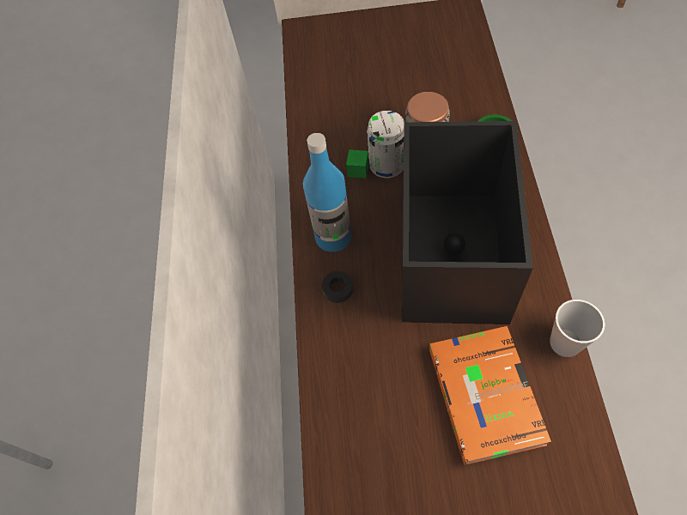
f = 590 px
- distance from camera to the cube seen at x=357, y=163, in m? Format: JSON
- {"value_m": 1.27}
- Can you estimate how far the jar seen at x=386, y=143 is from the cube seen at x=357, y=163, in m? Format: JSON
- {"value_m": 0.10}
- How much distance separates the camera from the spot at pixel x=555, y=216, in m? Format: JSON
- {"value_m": 2.01}
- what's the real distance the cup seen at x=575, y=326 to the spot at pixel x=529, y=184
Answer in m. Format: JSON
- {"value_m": 0.34}
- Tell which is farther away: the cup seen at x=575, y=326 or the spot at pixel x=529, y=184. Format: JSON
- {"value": "spot at pixel x=529, y=184"}
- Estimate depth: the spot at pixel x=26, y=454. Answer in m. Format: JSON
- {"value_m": 1.60}
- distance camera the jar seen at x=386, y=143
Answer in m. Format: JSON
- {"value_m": 1.19}
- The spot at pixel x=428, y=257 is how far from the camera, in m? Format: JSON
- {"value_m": 1.19}
